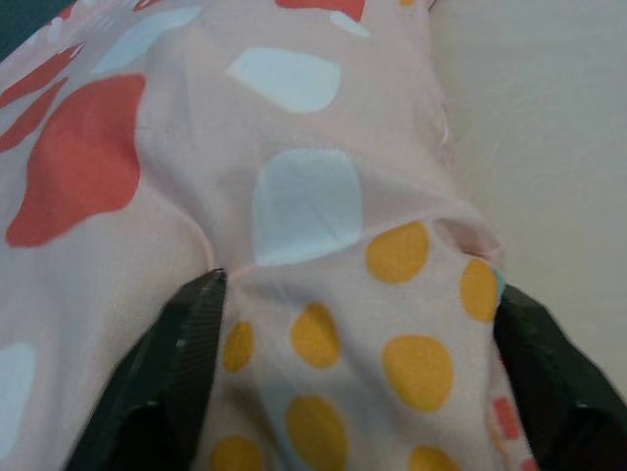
<question>distance from camera to point (381, 86)?</question>
<answer>I'd estimate 12.7 cm.</answer>
<question>distance from camera to point (406, 377)?</question>
<answer>I'd estimate 7.9 cm.</answer>
<question>distance from camera to point (453, 367)?</question>
<answer>I'd estimate 8.0 cm.</answer>
<question>distance from camera to point (259, 130)?</question>
<answer>I'd estimate 11.2 cm.</answer>
<question>distance from camera to point (482, 307)?</question>
<answer>I'd estimate 8.8 cm.</answer>
<question>distance from camera to point (237, 403)?</question>
<answer>I'd estimate 9.2 cm.</answer>
<question>How far off is point (482, 307) from point (406, 377)?</question>
<answer>Straight line: 2.5 cm.</answer>
